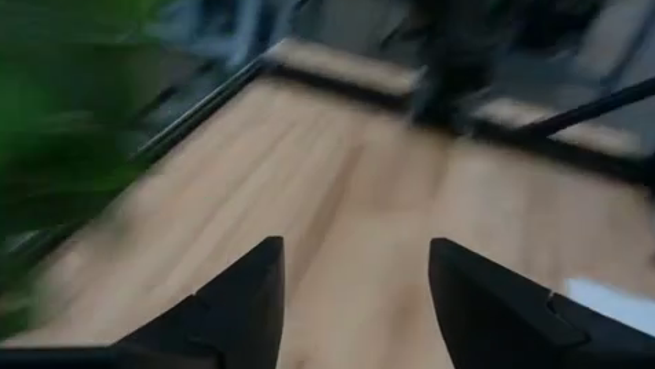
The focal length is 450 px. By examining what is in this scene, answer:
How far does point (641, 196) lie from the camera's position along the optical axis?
761mm

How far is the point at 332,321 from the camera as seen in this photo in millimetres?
481

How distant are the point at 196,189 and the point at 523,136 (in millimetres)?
583

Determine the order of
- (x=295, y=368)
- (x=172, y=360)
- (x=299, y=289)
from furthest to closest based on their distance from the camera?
(x=299, y=289) > (x=295, y=368) > (x=172, y=360)

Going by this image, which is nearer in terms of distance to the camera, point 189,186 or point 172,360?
point 172,360

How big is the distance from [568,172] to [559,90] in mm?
2471

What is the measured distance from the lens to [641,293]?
22.84 inches

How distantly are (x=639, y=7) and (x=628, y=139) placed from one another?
9.831ft

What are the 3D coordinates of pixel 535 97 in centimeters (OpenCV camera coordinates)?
(130.3, -54.7, 280.5)

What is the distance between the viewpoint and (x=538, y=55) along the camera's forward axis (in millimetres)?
2973

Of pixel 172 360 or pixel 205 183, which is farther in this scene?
pixel 205 183

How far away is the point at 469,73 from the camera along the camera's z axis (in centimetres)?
75.8

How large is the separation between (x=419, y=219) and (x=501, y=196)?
0.164 meters

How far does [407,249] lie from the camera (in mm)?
582

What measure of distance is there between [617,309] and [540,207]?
188 millimetres

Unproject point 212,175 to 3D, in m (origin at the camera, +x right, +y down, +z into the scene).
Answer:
(-0.165, -0.013, 0.637)

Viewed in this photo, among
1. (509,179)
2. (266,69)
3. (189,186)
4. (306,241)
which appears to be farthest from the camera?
(266,69)

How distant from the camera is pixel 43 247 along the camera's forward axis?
0.492 m

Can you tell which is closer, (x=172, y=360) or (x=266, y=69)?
(x=172, y=360)

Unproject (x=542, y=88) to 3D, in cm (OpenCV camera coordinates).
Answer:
(140.2, -62.4, 292.2)

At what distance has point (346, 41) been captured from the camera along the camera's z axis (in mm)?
3259

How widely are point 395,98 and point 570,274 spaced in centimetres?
45.3

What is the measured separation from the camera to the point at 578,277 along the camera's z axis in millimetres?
588
